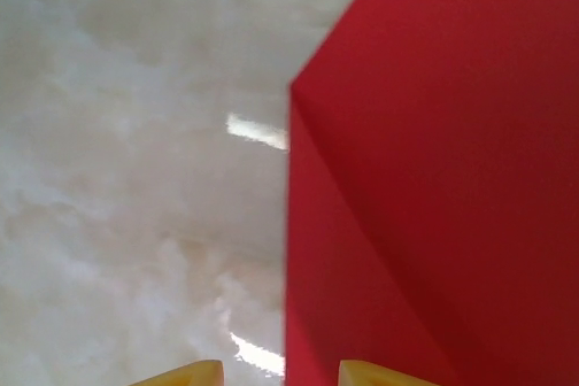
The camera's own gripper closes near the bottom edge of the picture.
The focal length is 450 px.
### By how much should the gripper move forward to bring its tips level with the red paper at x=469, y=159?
33 mm.

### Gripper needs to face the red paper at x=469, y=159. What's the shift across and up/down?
Right by 45 mm, up by 37 mm.

